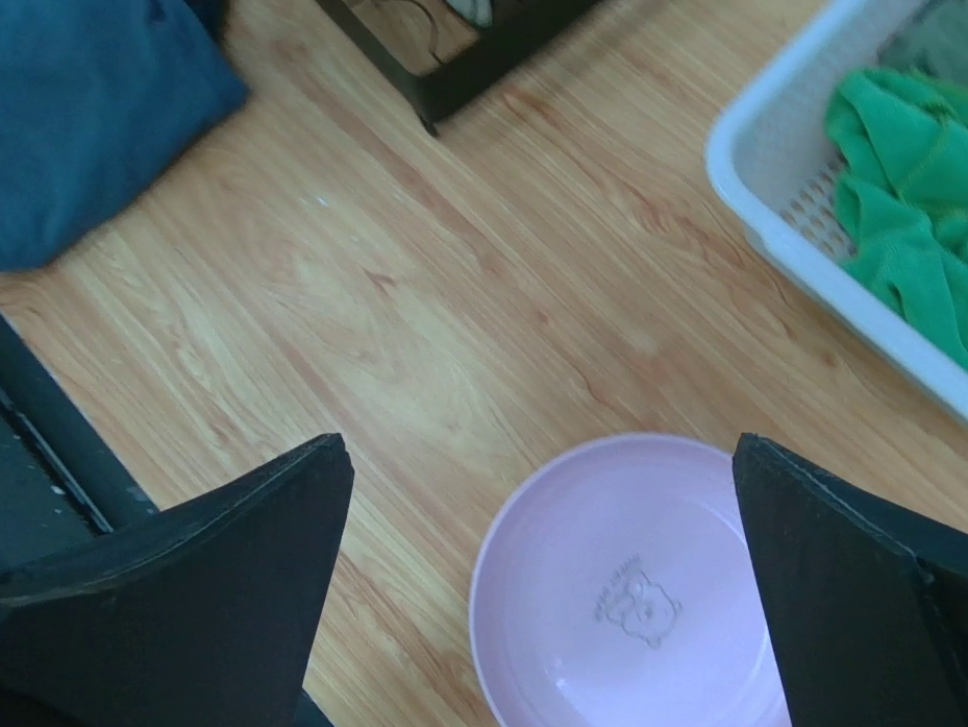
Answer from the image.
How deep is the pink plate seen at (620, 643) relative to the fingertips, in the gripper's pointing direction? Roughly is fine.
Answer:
44mm
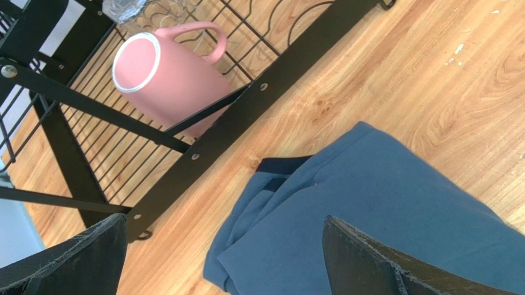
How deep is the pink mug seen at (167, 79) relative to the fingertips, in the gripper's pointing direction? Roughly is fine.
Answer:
188mm
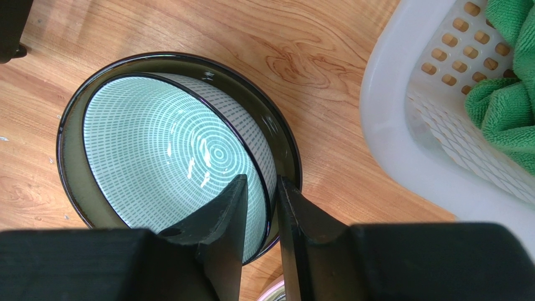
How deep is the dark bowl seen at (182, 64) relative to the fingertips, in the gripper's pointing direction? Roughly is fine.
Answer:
34mm
